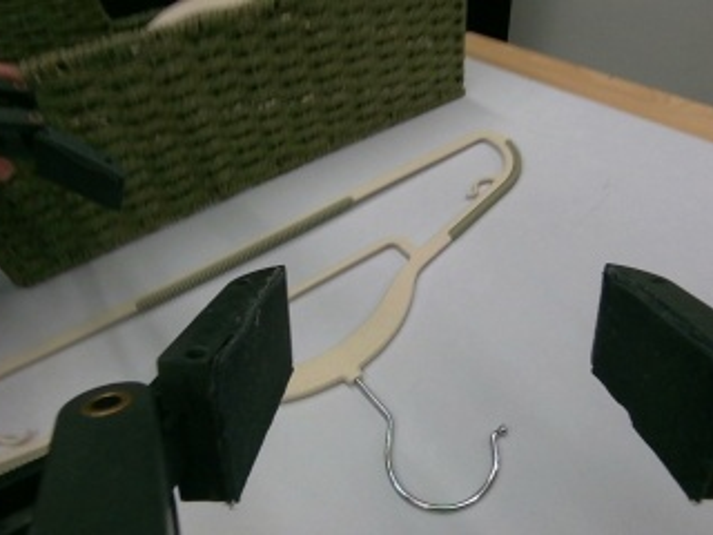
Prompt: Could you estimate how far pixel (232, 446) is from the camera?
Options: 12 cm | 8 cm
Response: 8 cm

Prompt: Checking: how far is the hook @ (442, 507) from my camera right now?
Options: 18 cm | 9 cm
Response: 18 cm

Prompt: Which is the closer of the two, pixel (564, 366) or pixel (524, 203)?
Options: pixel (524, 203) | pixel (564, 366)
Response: pixel (564, 366)

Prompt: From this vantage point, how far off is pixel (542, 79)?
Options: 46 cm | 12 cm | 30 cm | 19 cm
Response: 46 cm

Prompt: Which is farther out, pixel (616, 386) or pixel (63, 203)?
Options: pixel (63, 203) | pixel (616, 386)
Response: pixel (63, 203)

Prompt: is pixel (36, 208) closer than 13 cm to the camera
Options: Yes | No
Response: No

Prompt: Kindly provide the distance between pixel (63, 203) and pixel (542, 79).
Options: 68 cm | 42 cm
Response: 42 cm

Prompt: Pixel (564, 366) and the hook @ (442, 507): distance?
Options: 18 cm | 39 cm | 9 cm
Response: 9 cm

